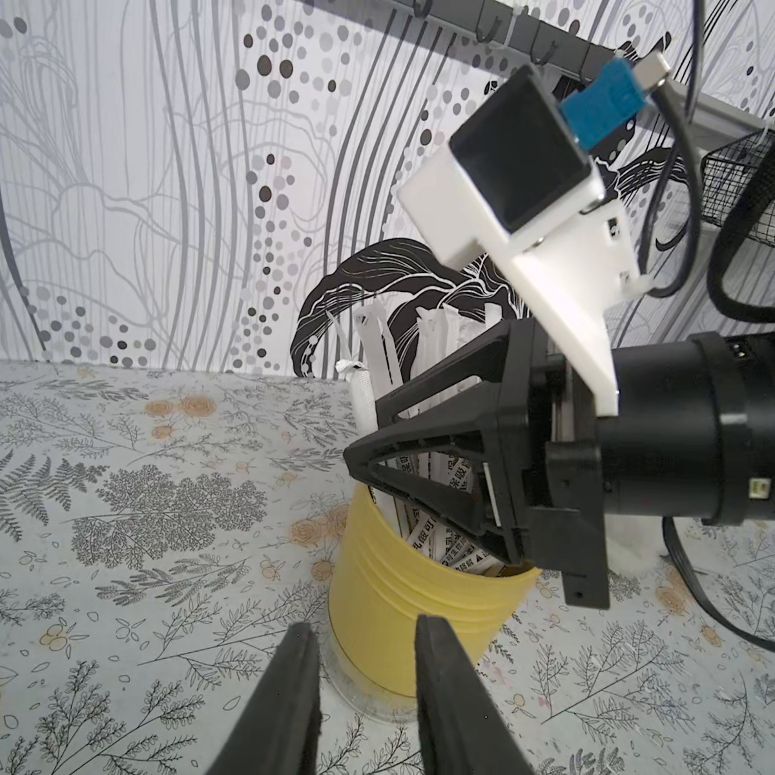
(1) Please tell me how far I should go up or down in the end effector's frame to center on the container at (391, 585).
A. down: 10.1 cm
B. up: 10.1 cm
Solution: A
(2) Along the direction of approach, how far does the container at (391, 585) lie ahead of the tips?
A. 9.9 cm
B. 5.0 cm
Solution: A
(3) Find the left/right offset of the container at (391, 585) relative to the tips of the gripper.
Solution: Right: 1.5 cm
